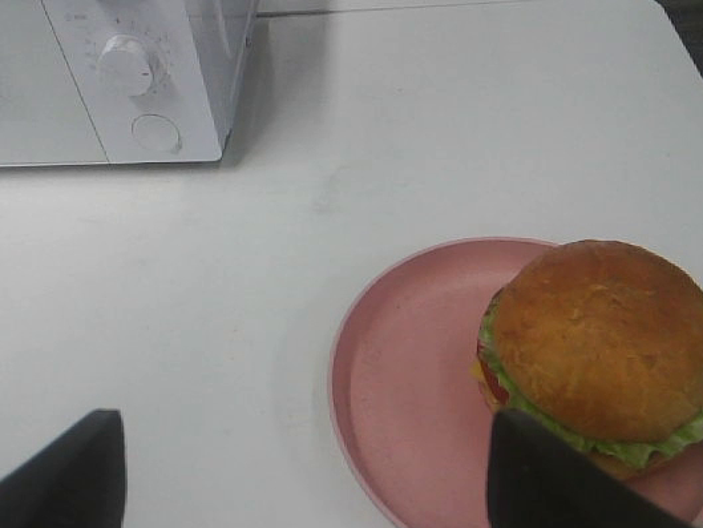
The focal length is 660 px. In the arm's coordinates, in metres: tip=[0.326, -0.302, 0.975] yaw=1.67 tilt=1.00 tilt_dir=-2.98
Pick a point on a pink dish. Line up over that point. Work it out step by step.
Pink dish: at (408, 390)
Spot straight below the gripper: below the picture
Offset right in the picture ≈ 0.044 m
Offset up in the picture ≈ 0.130 m
Picture right, in the arm's axes = (cos(yaw), sin(yaw)) = (cos(1.67), sin(1.67)) = (-0.099, 0.995)
Picture up, in the arm's axes = (-sin(yaw), cos(yaw)) = (-0.995, -0.099)
Move = offset right · picture right + offset up · picture up = 0.044 · (-0.099, 0.995) + 0.130 · (-0.995, -0.099) = (-0.134, 0.031) m
Goal = tip + move = (0.326, -0.302) + (-0.134, 0.031) = (0.192, -0.271) m
Distance to move = √((-0.134)² + 0.031²) = 0.138 m
Already lined up (within 0.02 m)? 0.138 ≥ 0.02, so no
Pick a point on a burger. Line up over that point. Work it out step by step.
Burger: at (607, 341)
Spot straight below the gripper: below the picture
Offset right in the picture ≈ 0.123 m
Offset up in the picture ≈ 0.104 m
Picture right, in the arm's axes = (cos(yaw), sin(yaw)) = (cos(1.67), sin(1.67)) = (-0.099, 0.995)
Picture up, in the arm's axes = (-sin(yaw), cos(yaw)) = (-0.995, -0.099)
Move = offset right · picture right + offset up · picture up = 0.123 · (-0.099, 0.995) + 0.104 · (-0.995, -0.099) = (-0.116, 0.112) m
Goal = tip + move = (0.326, -0.302) + (-0.116, 0.112) = (0.210, -0.190) m
Distance to move = √((-0.116)² + 0.112²) = 0.161 m
Already lined up (within 0.02 m)? 0.161 ≥ 0.02, so no
